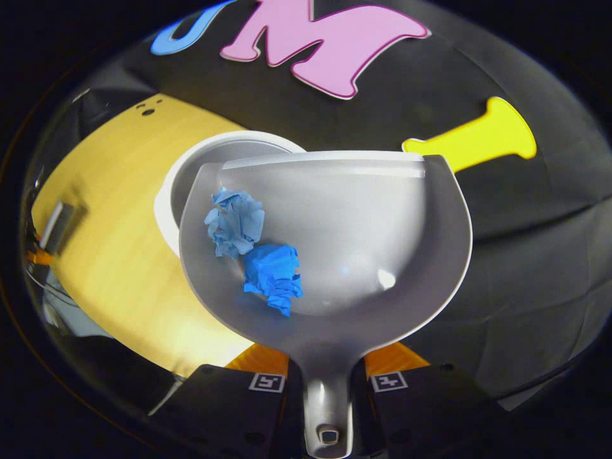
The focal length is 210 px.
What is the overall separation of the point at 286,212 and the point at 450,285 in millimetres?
135

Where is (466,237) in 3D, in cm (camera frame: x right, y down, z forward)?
(10.0, 0.5, 9.8)

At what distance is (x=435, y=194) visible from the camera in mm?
141

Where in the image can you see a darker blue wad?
[273, 275]

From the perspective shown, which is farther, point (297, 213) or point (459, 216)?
point (297, 213)

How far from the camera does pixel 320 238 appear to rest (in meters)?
0.161

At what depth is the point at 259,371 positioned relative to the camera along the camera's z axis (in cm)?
6.9

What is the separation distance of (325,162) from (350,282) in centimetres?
11.1

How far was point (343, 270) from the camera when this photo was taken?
0.151 meters

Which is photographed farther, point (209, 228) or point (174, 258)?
point (174, 258)

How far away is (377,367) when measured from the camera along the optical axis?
0.069 meters

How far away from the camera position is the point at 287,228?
165 mm

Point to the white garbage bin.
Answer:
[199, 162]

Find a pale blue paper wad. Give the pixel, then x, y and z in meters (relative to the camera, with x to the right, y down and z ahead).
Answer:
[235,220], at (-0.057, -0.009, 0.157)

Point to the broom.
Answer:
(57,223)

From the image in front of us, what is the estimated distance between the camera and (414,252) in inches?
5.52

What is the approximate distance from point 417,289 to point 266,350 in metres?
0.104

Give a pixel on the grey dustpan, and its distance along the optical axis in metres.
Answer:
(371, 242), 0.155 metres

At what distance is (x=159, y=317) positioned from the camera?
0.868 ft

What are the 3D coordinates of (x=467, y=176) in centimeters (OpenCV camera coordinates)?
(24.5, -9.5, 23.0)

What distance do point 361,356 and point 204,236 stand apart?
14.3 centimetres

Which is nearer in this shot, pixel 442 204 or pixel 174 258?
pixel 442 204
